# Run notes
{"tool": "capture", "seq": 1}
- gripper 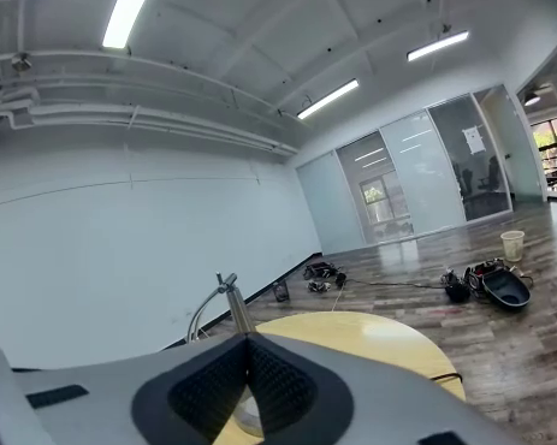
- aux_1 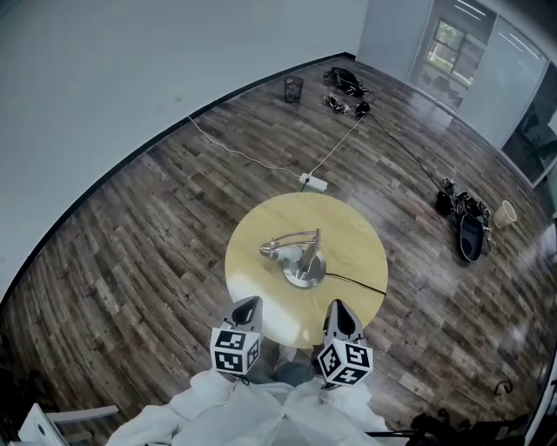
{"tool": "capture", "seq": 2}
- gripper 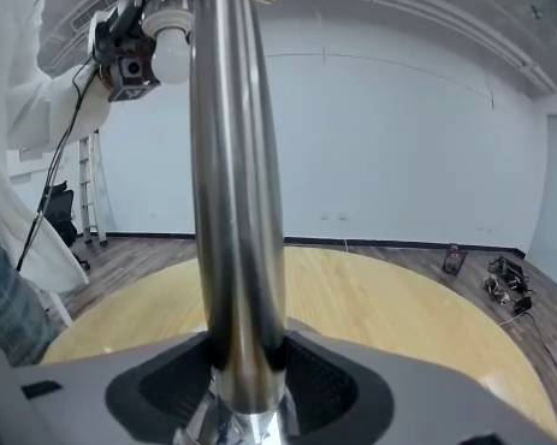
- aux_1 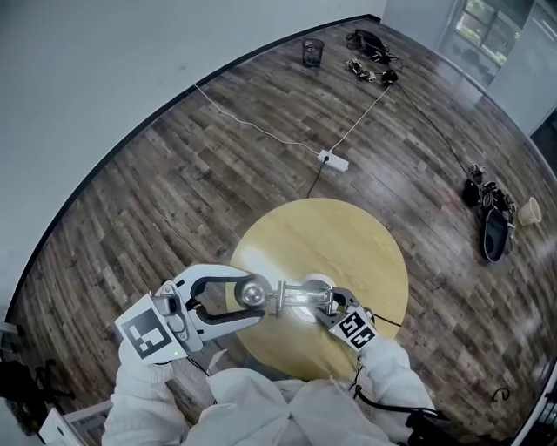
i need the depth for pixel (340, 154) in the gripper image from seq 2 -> Judging by eye, pixel (340, 154) in the gripper image from seq 2 is 199 cm from the camera.
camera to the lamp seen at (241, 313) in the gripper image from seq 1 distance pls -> The picture puts the lamp seen at (241, 313) in the gripper image from seq 1 at a depth of 24 cm.
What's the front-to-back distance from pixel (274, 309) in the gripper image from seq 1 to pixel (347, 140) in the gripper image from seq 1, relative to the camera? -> How much farther pixel (347, 140) in the gripper image from seq 1 is than pixel (274, 309) in the gripper image from seq 1 from the camera: 181 cm.
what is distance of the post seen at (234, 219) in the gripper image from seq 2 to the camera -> The post seen at (234, 219) in the gripper image from seq 2 sits 6 cm from the camera.
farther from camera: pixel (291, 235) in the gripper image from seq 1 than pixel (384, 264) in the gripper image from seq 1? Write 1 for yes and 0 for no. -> 1
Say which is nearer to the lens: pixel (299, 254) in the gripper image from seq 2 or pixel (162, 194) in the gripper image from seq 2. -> Of pixel (299, 254) in the gripper image from seq 2 and pixel (162, 194) in the gripper image from seq 2, nearest the camera position is pixel (299, 254) in the gripper image from seq 2.
